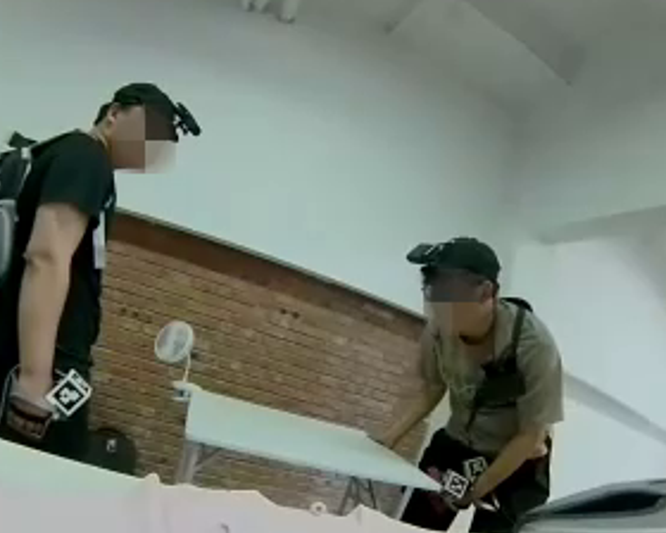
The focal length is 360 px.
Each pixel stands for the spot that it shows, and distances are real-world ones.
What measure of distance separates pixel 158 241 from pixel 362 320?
116.2 cm

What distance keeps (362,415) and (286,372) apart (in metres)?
0.534

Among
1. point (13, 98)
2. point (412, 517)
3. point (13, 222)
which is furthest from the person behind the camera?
point (13, 98)

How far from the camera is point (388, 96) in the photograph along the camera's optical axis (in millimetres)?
2149

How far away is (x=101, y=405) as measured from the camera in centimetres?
143.4

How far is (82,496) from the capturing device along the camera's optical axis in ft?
0.989

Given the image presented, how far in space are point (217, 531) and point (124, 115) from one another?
101.1 cm

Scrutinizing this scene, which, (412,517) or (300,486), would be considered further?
(300,486)

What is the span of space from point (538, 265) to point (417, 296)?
80.8 cm

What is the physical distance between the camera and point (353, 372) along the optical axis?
196.9 centimetres

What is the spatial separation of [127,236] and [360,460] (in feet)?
4.819

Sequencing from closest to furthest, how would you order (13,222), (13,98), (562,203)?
(13,222), (13,98), (562,203)

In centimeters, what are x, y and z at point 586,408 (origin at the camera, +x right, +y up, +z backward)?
(222.5, -105.7, -269.4)

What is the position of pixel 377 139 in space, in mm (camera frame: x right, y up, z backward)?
(248, 706, -2073)

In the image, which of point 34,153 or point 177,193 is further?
point 177,193

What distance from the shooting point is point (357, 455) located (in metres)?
1.028

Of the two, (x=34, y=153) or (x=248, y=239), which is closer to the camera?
(x=34, y=153)

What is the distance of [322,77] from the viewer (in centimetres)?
200.2

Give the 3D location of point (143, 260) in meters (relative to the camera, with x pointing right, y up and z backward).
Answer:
(-0.906, 0.066, -1.633)

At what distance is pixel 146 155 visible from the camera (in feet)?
3.011

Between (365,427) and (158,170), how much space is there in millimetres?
1753

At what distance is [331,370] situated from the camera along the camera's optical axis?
192.0cm

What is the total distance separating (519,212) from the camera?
2.315 meters
